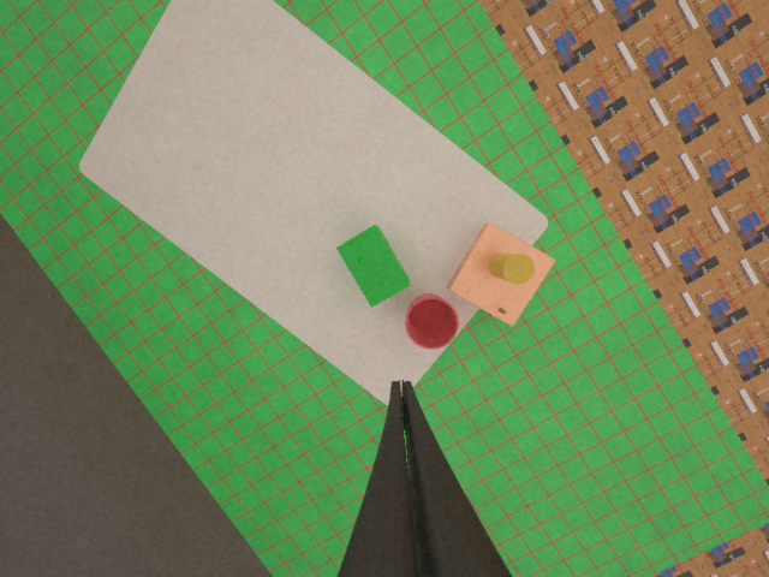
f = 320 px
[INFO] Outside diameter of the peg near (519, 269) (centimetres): 2.4
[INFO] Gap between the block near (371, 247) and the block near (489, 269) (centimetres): 3.7
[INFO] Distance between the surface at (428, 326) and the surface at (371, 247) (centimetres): 10.4
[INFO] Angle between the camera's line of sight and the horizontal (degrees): 82
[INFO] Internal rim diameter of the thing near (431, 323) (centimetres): 4.5
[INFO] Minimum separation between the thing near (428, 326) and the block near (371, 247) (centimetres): 1.5
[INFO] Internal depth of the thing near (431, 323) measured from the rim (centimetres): 3.7
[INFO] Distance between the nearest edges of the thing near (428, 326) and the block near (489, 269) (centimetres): 1.0
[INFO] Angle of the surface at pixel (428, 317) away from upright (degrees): 90
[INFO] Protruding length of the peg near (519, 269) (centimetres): 4.9
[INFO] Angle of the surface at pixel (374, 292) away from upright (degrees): 89
